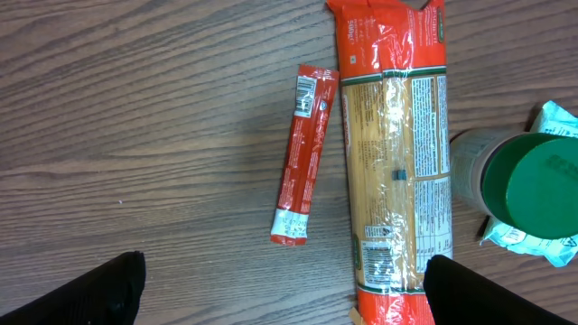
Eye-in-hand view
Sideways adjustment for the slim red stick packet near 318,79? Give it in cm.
2.5 cm to the right
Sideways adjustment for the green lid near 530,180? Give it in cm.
14.9 cm to the right
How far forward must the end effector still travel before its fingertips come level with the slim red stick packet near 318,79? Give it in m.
~0.175 m
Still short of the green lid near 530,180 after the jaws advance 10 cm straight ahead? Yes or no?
No
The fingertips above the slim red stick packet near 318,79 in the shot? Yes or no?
No
